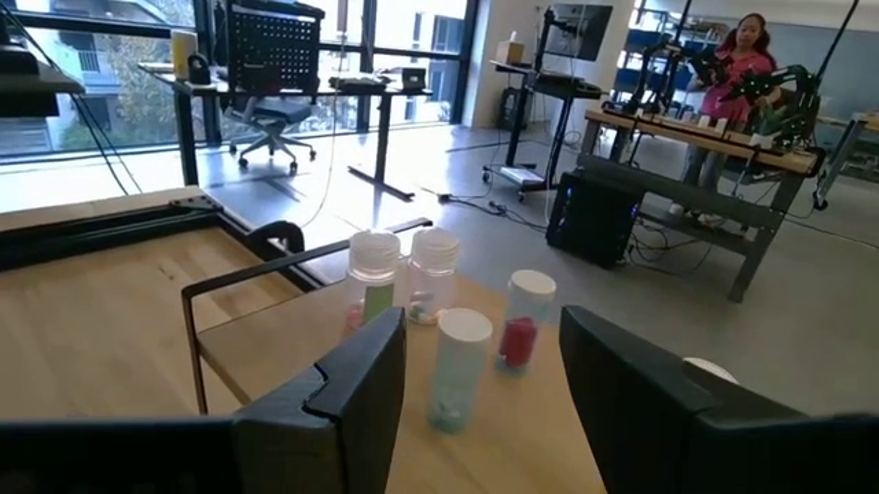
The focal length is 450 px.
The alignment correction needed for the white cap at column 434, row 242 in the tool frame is 20 mm left and 45 mm down.
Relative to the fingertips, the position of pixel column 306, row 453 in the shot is lower.
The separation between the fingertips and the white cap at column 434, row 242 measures 186 mm.
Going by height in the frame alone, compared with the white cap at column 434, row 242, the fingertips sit lower.
